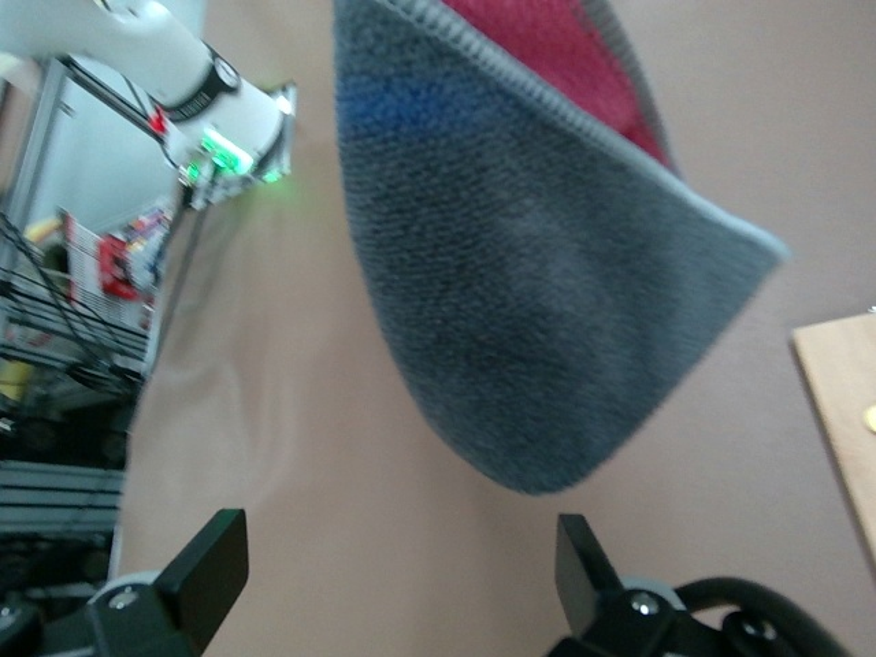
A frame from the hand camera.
Q: In this wrist-cam shot, is the pale wooden board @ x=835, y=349 on the left or the right side of the fingers?
Options: right | left
A: right
Q: Find the distance between the pale wooden board and the camera.
Options: 67 centimetres | 149 centimetres | 44 centimetres | 100 centimetres
A: 44 centimetres
Q: vertical gripper-frame offset to the pale wooden board? Answer in cm. Roughly is fine.
A: 1 centimetre up
